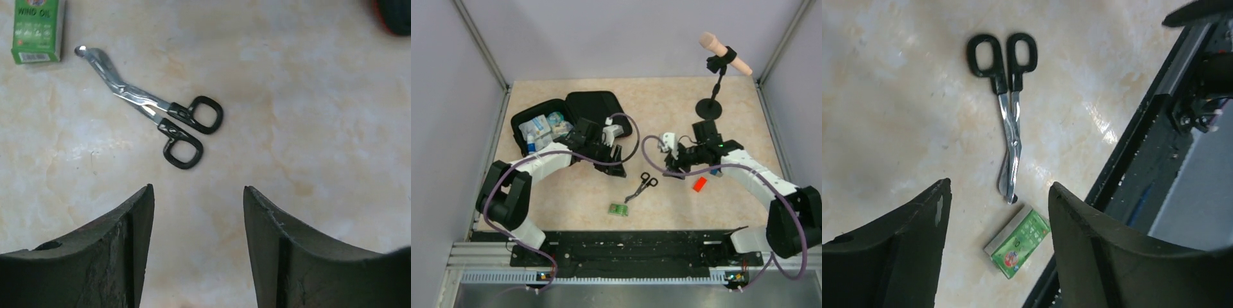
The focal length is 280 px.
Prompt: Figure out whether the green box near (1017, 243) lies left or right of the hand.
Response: right

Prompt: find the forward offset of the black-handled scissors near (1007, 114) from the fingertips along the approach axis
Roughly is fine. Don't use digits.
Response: ten centimetres

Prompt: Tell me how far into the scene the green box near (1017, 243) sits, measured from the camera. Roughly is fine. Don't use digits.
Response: twenty-five centimetres

